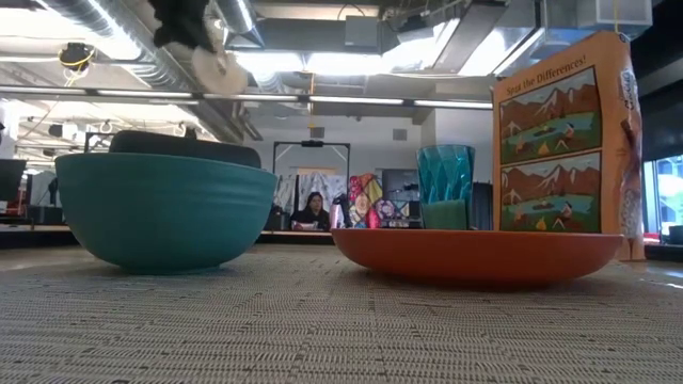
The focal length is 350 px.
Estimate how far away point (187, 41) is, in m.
0.60
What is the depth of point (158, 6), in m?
0.56
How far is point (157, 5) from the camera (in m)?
0.56
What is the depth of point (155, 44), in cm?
63.3
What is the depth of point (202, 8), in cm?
58.4
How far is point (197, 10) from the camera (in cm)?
58.0
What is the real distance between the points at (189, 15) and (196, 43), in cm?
4.7
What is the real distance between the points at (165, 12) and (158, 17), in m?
0.02
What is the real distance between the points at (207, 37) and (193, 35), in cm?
2.4
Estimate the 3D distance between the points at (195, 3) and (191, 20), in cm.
2.8
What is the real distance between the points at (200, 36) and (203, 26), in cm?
2.1
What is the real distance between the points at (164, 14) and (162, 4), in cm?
3.8
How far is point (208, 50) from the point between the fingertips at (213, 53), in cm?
1.3
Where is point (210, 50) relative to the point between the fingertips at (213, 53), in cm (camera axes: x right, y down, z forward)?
0.0, 0.0, -1.4
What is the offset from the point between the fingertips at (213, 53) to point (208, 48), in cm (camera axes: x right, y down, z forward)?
-0.3, -0.2, -1.7
